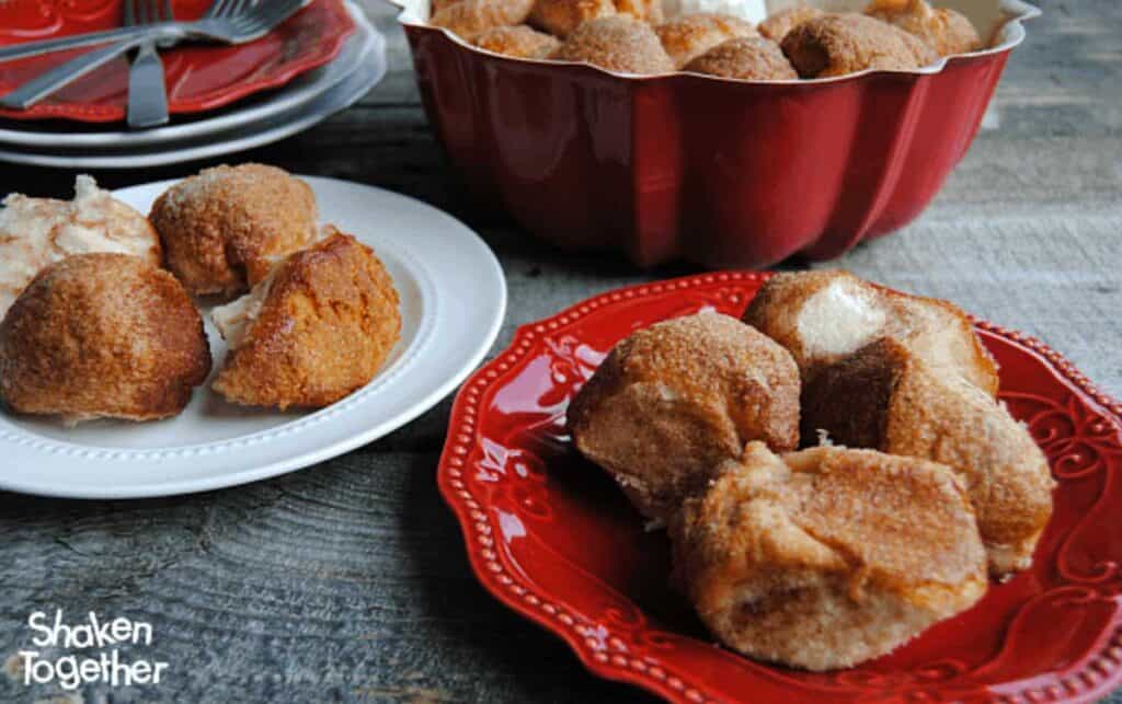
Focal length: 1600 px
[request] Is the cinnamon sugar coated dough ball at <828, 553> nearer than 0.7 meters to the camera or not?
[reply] Yep.
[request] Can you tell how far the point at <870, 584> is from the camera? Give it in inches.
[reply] 13.5 inches.
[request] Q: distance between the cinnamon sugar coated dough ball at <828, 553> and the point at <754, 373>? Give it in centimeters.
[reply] 6.4 centimeters.
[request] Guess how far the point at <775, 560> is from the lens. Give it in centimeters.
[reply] 34.8 centimeters.
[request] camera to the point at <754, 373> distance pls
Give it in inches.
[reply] 15.6 inches.
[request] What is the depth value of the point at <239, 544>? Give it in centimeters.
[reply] 41.5 centimeters.
